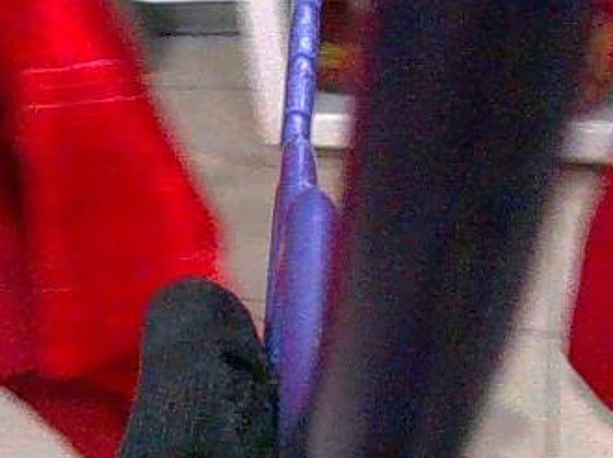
What is the depth value of point (6,288)? Measure in centimetres.
Answer: 36.4cm
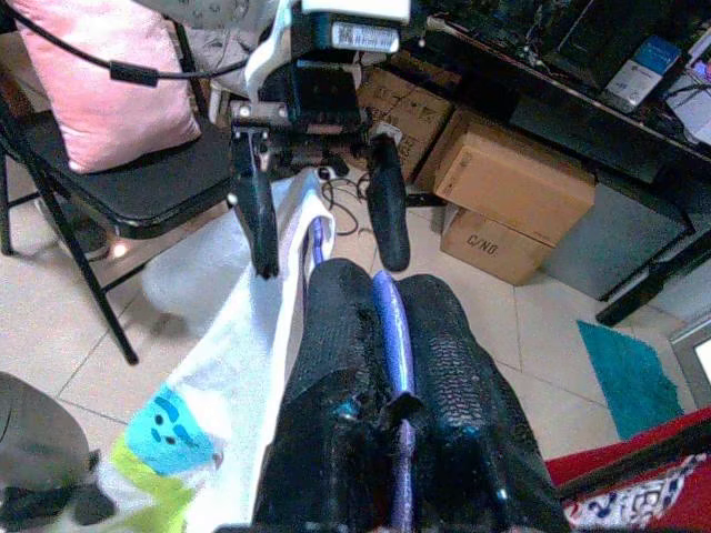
What is the depth value of the chair at (132,189)? Measure in centimetres.
Answer: 85.8cm
